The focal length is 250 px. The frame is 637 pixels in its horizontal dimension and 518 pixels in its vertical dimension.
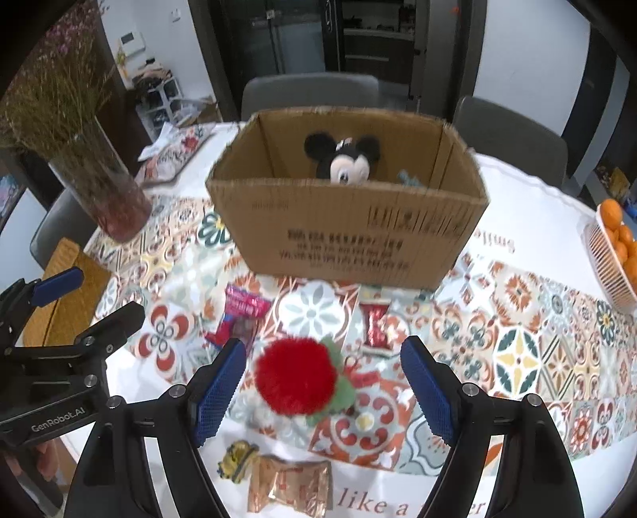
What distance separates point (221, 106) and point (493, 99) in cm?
170.2

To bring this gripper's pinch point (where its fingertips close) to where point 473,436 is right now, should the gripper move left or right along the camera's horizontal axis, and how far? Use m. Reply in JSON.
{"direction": "right", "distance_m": 0.045}

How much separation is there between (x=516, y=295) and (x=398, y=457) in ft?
0.86

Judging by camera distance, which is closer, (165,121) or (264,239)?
(264,239)

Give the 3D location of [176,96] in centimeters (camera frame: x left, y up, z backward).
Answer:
(103.8, 127.3, -117.1)

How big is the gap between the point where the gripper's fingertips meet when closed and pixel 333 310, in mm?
154

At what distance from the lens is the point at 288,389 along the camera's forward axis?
193mm

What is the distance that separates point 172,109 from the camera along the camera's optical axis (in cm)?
120.0

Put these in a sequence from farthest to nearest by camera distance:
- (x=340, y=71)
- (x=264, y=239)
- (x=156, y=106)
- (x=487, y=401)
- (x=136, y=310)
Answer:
(x=156, y=106), (x=340, y=71), (x=264, y=239), (x=136, y=310), (x=487, y=401)

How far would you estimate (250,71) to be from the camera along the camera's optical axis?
1160mm

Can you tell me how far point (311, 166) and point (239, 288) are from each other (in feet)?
0.62

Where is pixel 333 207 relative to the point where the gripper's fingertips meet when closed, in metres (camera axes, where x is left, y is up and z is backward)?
(-0.007, 0.088, -0.053)

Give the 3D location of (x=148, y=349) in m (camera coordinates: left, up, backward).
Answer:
(0.244, -0.106, -0.271)

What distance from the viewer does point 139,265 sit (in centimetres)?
34.4

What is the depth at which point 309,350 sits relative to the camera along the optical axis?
21.2cm

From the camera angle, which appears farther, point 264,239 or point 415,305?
point 415,305

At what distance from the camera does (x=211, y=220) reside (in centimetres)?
37.4

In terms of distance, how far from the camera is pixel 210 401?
7.5 cm

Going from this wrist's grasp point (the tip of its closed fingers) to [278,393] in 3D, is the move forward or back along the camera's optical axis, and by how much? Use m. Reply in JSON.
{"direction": "forward", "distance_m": 0.064}

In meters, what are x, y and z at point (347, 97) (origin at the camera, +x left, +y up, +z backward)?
(-0.058, 0.413, -0.461)

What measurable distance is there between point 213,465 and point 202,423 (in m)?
0.23

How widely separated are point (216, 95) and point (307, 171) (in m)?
1.59

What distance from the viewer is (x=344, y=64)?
3.388 feet

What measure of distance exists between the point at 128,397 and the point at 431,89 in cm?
178.6

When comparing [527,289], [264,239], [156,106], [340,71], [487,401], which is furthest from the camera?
[156,106]

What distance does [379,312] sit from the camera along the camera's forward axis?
0.26 m

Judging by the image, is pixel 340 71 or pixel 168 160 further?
pixel 340 71
